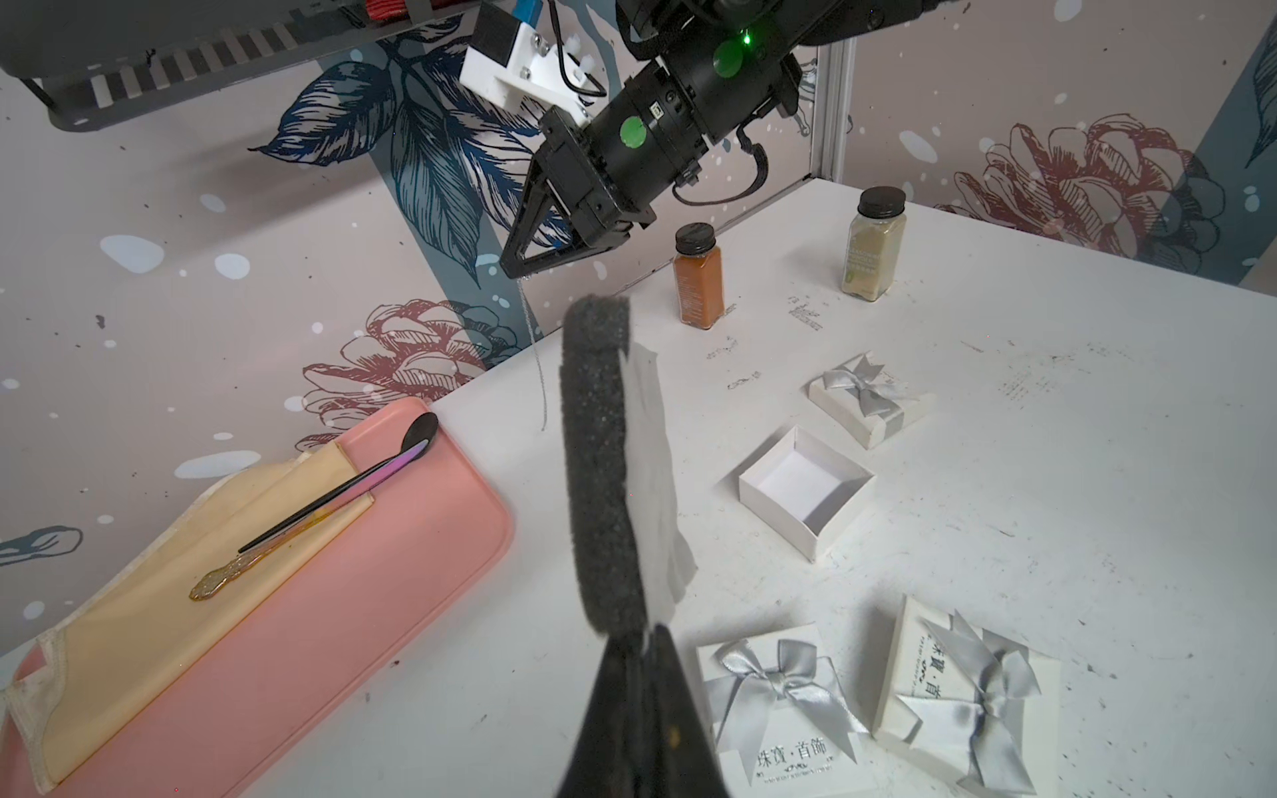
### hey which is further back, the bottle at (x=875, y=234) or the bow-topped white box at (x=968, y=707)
bottle

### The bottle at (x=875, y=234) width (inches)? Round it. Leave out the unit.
2

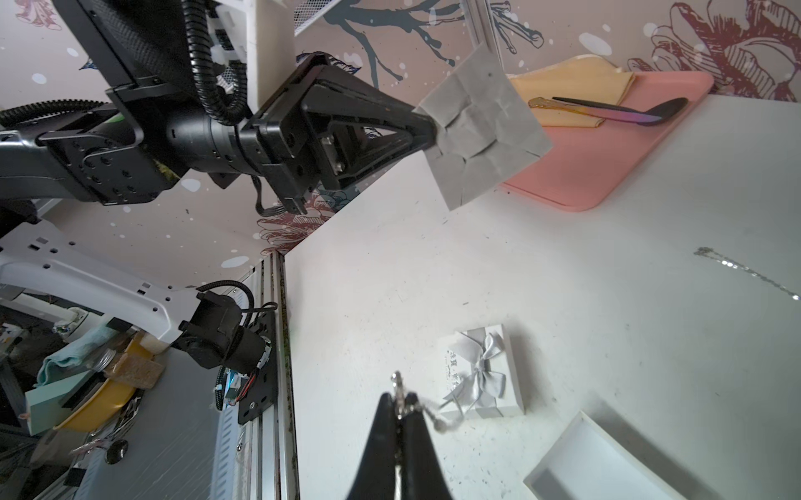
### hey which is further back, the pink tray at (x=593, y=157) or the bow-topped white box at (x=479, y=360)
pink tray

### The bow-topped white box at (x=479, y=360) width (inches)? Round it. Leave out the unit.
3

